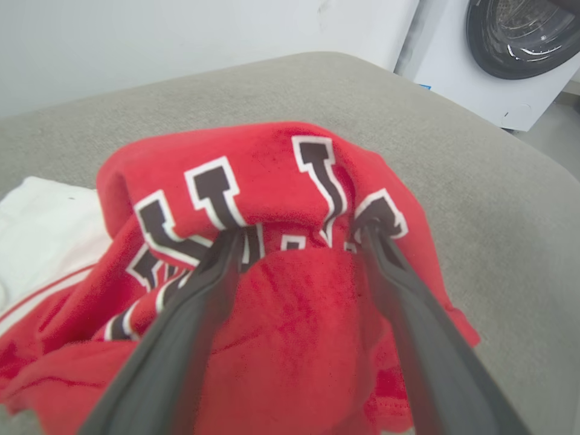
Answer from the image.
Prompt: For the log: distance between the garment @ 269,169 and the spot at 493,138 (cm)? Answer in JSON.
Response: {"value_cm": 41.0}

Prompt: Tell me the distance from the viewpoint to the spot at 176,121. Use cm. Answer in JSON.
Response: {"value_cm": 28.5}

Prompt: how far away is the garment @ 269,169 from the camera in this shot
Use cm. Answer in JSON.
Response: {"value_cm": 10.3}

Prompt: Report the depth value at the spot at 429,110. Use cm. Answer in JSON.
Response: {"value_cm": 39.7}

Prompt: The spot at 128,128 and the spot at 447,247: which is further from the camera? Answer in JSON.
Response: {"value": "spot at 128,128"}

